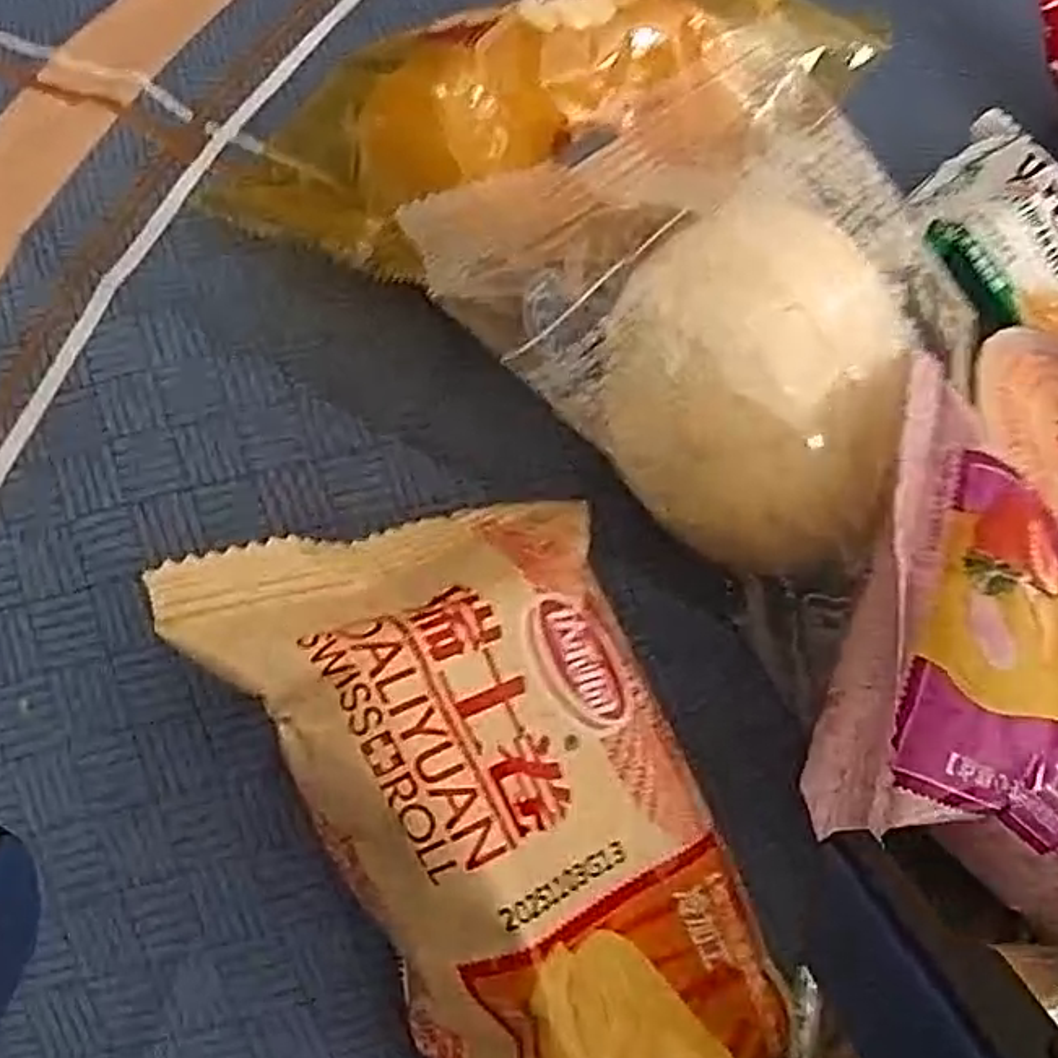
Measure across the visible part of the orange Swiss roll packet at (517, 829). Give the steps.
True size ≈ 4.6 cm
Edge pixels: (355, 898), (685, 759)
Apparent size = √((685 - 355)² + (898 - 759)²) = 358 px
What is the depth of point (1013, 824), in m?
0.113
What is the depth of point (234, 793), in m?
0.145
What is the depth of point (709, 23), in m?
0.141
